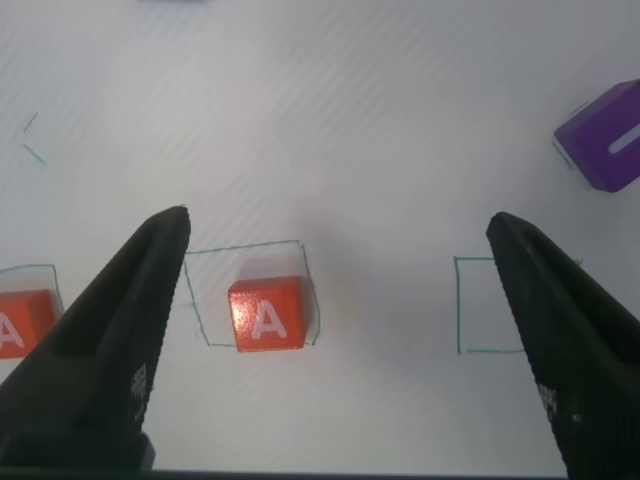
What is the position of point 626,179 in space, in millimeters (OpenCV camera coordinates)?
(115, -23, 166)

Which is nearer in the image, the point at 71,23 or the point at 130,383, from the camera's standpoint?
the point at 130,383

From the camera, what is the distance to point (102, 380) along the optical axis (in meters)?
0.071

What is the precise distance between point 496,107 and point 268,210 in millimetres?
103

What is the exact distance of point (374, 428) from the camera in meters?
0.211

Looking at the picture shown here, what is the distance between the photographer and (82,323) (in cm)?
8.2

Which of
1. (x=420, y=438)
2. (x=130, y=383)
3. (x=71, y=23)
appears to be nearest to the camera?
(x=130, y=383)

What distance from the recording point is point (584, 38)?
0.554ft

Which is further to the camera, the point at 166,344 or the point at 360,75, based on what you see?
the point at 166,344

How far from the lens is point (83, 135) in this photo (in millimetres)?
190

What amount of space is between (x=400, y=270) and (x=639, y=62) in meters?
0.121

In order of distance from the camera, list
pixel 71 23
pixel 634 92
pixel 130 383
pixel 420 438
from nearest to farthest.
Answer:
pixel 130 383 < pixel 634 92 < pixel 71 23 < pixel 420 438

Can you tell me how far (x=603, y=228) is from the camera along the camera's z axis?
0.184 meters

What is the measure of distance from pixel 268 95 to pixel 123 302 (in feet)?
0.393

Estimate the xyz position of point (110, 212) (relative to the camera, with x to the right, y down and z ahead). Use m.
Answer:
(-0.097, -0.013, 0.197)

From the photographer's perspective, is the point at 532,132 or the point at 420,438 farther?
the point at 420,438

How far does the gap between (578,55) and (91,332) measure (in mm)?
191

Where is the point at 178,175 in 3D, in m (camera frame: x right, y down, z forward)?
(-0.063, -0.029, 0.191)

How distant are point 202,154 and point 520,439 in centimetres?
19.9

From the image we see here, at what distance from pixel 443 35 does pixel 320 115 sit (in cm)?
5.7

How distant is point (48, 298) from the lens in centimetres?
20.6

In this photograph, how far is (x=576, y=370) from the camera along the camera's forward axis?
0.283 feet

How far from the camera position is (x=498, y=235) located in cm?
12.3
